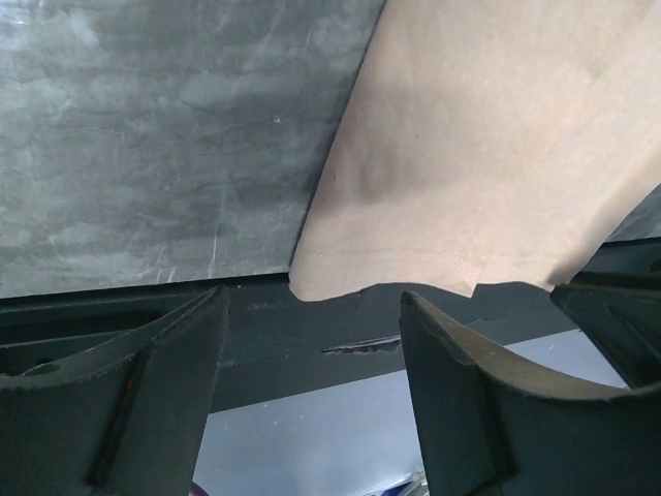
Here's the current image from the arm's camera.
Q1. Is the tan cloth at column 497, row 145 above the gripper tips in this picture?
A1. Yes

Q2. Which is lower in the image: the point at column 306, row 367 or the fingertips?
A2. The point at column 306, row 367

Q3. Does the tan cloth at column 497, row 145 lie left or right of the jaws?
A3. Right

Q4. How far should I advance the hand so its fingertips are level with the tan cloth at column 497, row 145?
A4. About 7.8 centimeters

